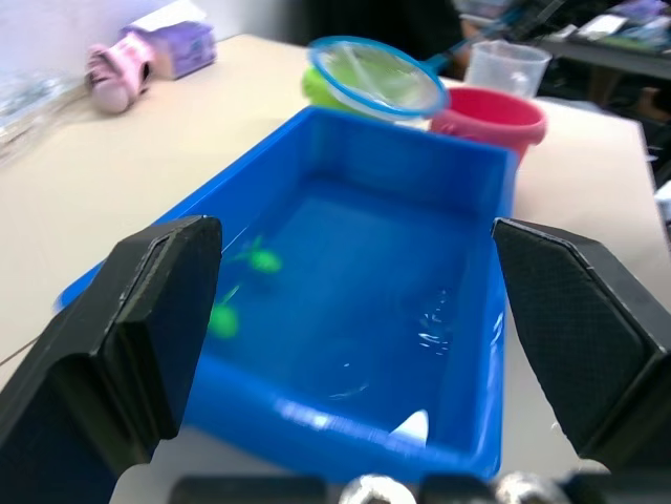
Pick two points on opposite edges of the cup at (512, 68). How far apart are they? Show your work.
True size ~ 8.8 cm
Opposite edges: (471, 59), (543, 76)
Size in the image = sqrt((543 - 471)**2 + (76 - 59)**2) = 74 px
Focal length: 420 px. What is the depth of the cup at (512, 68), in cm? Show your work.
Depth = focal length * true size / size in the image = 420 * 8.8 / 74 = 49.9 cm
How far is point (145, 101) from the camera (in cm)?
58.4
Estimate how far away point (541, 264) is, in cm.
7.9
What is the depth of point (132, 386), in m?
0.061
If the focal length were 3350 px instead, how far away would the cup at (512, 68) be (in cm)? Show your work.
Depth = focal length * true size / size in the image = 3350 * 8.8 / 74 = 398.4 cm
